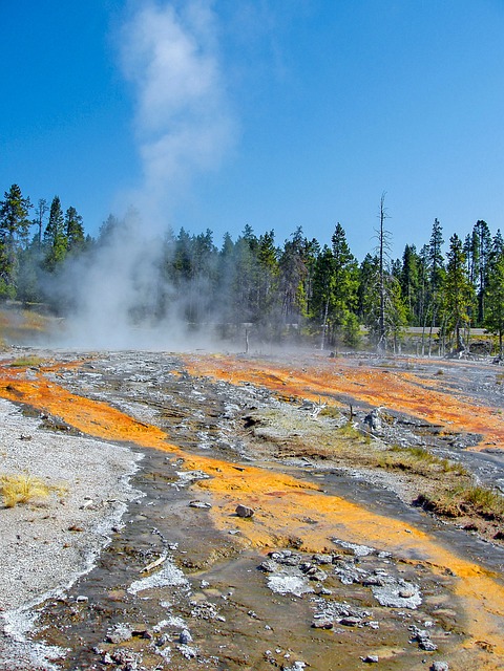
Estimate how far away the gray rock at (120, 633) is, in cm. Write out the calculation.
Opposite edges: (105, 635), (132, 635)
True size ≈ 24.2 cm
Size in pixels = 132 − 105 = 27 px
Focal length ≈ 560 px
Depth = focal length × true size / size in pixels = 560 × 24.2 / 27 = 501.9 cm
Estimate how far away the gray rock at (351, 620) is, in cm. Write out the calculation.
Opposite edges: (340, 620), (360, 622)
True size ≈ 21.2 cm
Size in pixels = √((360 − 340)² + (622 − 620)²) = 20 px
Depth = focal length × true size / size in pixels = 560 × 21.2 / 20 = 593.6 cm
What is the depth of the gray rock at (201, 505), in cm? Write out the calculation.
Opposite edges: (189, 503), (211, 507)
True size ≈ 36.1 cm
Size in pixels = √((211 − 189)² + (507 − 503)²) = 22 px
Depth = focal length × true size / size in pixels = 560 × 36.1 / 22 = 918.9 cm
